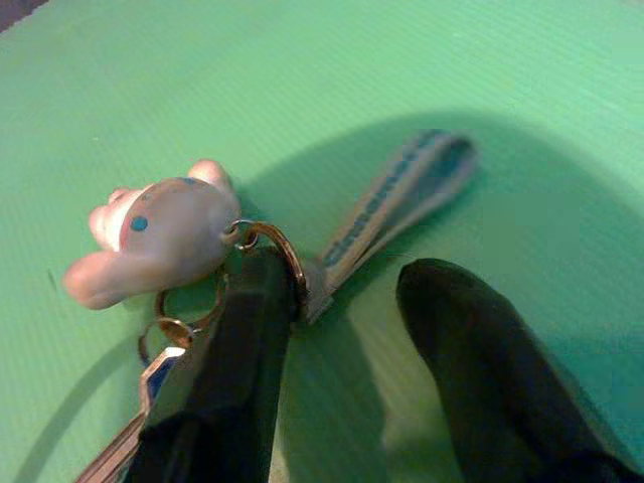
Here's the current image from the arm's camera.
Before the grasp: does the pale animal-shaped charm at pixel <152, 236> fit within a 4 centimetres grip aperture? yes
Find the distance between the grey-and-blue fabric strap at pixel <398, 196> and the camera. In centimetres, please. Looks like 10.5 centimetres.
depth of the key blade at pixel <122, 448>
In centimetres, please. About 10.1 centimetres.
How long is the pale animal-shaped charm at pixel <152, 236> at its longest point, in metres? That's around 0.043 metres.
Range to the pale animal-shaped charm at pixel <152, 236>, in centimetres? The camera is 9.8 centimetres from the pale animal-shaped charm at pixel <152, 236>.
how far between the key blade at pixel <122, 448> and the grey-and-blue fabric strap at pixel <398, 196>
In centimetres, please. approx 9.4 centimetres
